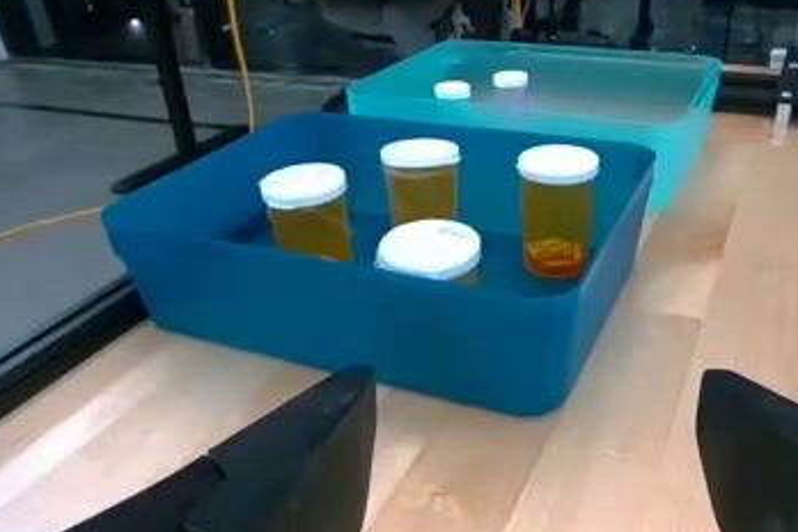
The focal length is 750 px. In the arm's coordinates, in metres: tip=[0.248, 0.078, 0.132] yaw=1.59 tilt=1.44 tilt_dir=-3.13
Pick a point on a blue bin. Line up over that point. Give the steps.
Blue bin: pixel (480, 347)
Spot straight below the gripper: below the picture
Error right in the picture: about -0.009 m
Error up in the picture: about 0.176 m
Picture right, in the arm's axes = (cos(yaw), sin(yaw)) = (cos(1.59), sin(1.59)) = (-0.019, 1.000)
Picture up, in the arm's axes = (-sin(yaw), cos(yaw)) = (-1.000, -0.019)
Move = error right * picture right + error up * picture up = -0.009 * (-0.019, 1.000) + 0.176 * (-1.000, -0.019) = (-0.176, -0.012) m
New position = tip + move = (0.248, 0.078) + (-0.176, -0.012) = (0.072, 0.066) m
Length of the move = sqrt((-0.176)^2 + (-0.012)^2) = 0.176 m
Already lined up (within 0.02 m)? 0.176 >= 0.02, so no
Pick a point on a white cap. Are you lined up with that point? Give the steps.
White cap: pixel (429, 248)
Spot straight below the gripper: below the picture
Error right in the picture: about -0.031 m
Error up in the picture: about 0.208 m
Picture right, in the arm's axes = (cos(yaw), sin(yaw)) = (cos(1.59), sin(1.59)) = (-0.019, 1.000)
Picture up, in the arm's axes = (-sin(yaw), cos(yaw)) = (-1.000, -0.019)
Move = error right * picture right + error up * picture up = -0.031 * (-0.019, 1.000) + 0.208 * (-1.000, -0.019) = (-0.207, -0.035) m
New position = tip + move = (0.248, 0.078) + (-0.207, -0.035) = (0.041, 0.043) m
Length of the move = sqrt((-0.207)^2 + (-0.035)^2) = 0.210 m
Lined up (within 0.02 m)? 0.210 >= 0.02, so no
